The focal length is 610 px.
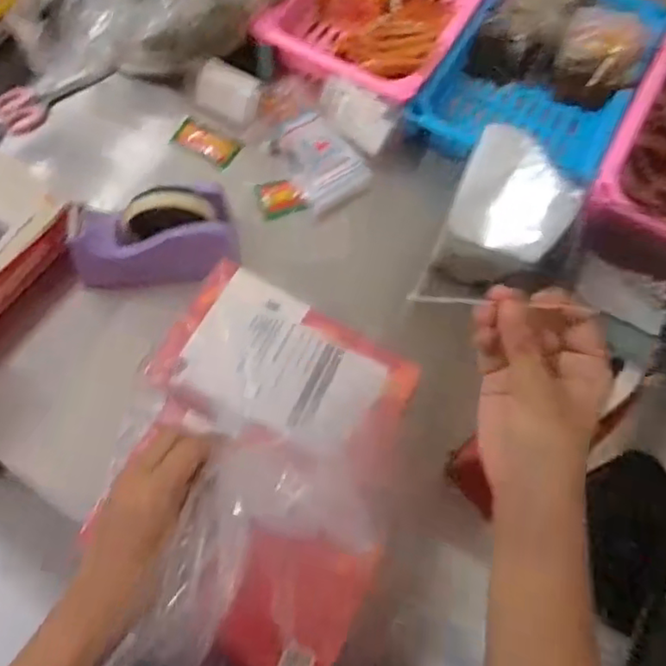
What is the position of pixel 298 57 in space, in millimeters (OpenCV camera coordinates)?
(-41, -321, 668)

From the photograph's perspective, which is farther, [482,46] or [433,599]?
[482,46]

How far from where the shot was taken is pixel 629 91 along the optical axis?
2.280 feet

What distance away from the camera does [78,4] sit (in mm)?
614

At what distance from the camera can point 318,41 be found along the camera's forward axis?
71.0 centimetres

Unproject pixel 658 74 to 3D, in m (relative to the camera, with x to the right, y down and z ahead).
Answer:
(0.351, -0.287, 0.678)

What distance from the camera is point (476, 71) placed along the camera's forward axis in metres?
0.704

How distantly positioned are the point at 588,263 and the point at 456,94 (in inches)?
9.66

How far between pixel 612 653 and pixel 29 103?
0.749 metres

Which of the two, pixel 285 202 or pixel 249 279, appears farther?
pixel 285 202

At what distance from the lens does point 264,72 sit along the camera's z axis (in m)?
0.684

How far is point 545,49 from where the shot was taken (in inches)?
27.44

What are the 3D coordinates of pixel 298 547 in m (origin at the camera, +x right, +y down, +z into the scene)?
(-0.025, 0.128, 0.409)

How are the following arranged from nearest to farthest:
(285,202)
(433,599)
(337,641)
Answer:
1. (337,641)
2. (433,599)
3. (285,202)

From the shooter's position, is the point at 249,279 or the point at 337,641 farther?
the point at 249,279

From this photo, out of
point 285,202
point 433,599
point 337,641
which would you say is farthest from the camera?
point 285,202

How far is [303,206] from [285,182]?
0.033 meters

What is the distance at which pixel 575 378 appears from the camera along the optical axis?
13.32 inches

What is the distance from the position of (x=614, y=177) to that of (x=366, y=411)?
0.366 m

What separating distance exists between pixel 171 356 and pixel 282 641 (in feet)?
0.643

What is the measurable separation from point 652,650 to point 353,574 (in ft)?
0.729

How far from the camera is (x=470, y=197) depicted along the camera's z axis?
585 millimetres

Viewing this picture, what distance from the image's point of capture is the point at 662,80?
2.237ft
